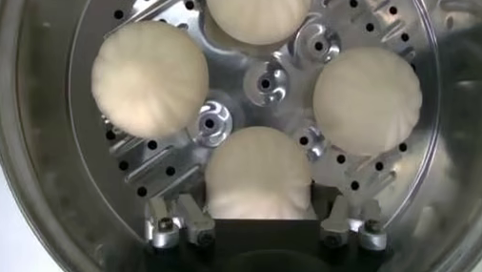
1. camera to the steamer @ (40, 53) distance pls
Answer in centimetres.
Around 18.2 cm.
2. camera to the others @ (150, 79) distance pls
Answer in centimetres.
Around 19.7 cm.
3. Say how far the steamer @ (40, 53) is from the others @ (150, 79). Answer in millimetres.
Around 63 mm.
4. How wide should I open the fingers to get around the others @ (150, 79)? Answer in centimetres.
Around 7.4 cm.
